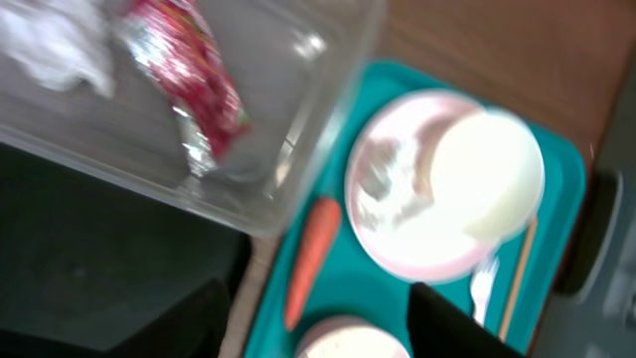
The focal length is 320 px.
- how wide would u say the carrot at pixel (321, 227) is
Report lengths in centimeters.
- ~2.4 cm
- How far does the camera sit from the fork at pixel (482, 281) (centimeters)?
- ~35.3 cm
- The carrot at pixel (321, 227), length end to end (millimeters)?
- ~128 mm
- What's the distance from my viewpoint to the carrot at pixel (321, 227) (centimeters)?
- ~29.1 cm
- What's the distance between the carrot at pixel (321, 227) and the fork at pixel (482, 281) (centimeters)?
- ~20.0 cm
